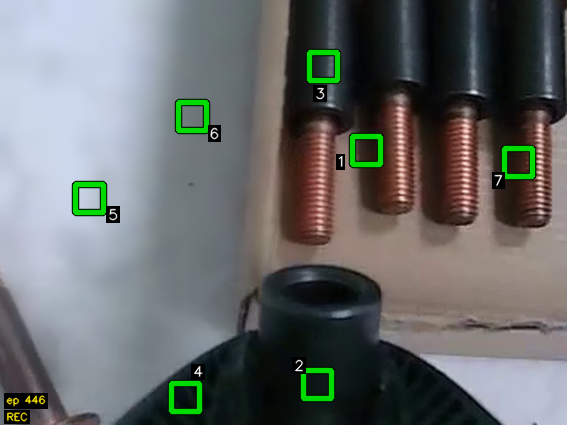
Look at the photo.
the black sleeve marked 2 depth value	11.8 centimeters
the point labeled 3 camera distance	20.4 centimeters
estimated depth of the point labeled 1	21.3 centimeters
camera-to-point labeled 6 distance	20.7 centimeters
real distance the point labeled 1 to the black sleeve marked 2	10.6 centimeters
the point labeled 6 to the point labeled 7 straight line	9.2 centimeters
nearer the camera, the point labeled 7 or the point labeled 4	the point labeled 4
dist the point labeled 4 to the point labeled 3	11.3 centimeters
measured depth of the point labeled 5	19.7 centimeters
